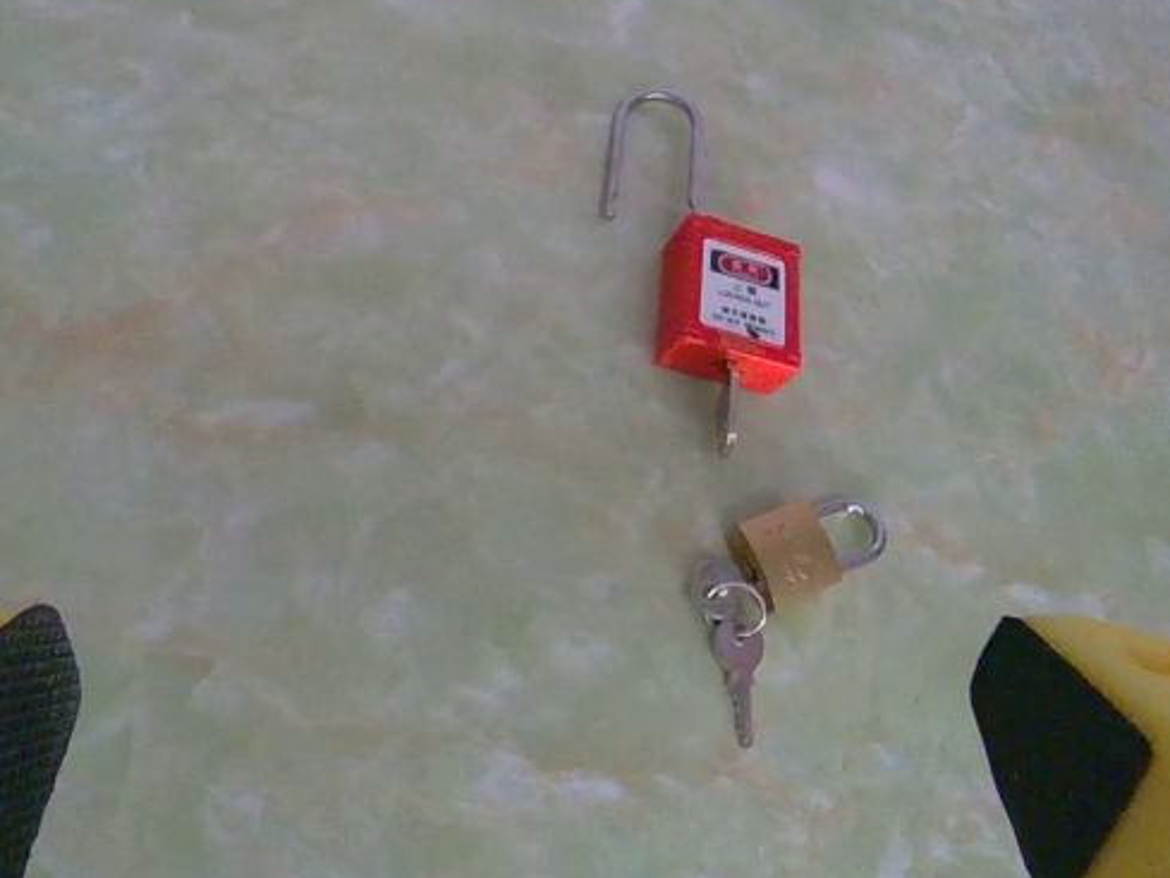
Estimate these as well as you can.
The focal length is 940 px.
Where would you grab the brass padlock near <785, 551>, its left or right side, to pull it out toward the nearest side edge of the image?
right
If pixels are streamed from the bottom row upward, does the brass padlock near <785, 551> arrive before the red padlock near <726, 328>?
yes
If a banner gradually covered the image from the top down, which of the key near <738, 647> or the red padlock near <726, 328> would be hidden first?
the red padlock
